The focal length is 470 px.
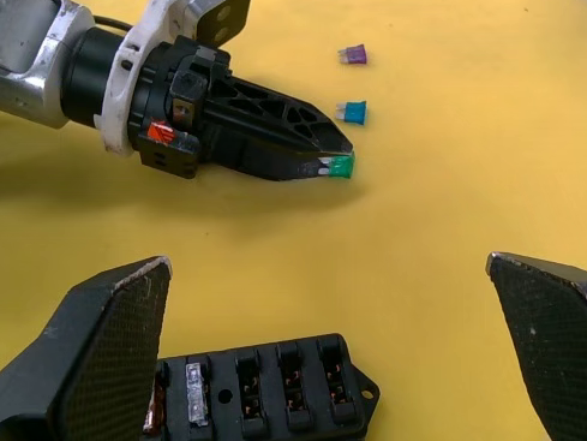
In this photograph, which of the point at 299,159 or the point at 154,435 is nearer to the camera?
the point at 154,435

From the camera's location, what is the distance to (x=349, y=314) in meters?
0.206

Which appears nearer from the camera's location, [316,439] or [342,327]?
[316,439]

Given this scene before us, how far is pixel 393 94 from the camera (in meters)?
0.310

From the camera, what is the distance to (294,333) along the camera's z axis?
0.658 feet

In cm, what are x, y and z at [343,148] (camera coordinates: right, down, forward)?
(2.6, -3.7, 24.3)

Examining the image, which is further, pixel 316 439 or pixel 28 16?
pixel 28 16

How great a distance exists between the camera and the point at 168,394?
16.1cm

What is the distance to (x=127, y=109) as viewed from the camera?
21.5 cm

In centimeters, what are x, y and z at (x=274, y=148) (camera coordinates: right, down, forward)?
(-0.9, -3.5, 23.3)

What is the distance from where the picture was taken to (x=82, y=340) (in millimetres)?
64

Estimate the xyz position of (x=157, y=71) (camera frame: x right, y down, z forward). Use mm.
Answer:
(-62, -68, 216)

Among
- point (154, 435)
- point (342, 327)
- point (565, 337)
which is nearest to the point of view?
point (565, 337)

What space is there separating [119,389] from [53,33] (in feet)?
0.657

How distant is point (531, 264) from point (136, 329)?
7.4cm

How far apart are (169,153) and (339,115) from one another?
4.55 inches

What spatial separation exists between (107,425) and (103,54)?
196 mm

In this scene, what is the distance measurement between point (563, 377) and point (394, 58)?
0.296 meters

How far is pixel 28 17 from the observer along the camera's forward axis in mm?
214

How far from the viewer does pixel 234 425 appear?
15.4 centimetres

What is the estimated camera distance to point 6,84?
0.701 feet

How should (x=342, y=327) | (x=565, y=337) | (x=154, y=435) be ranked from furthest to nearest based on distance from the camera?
(x=342, y=327)
(x=154, y=435)
(x=565, y=337)

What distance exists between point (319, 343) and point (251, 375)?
0.027 metres
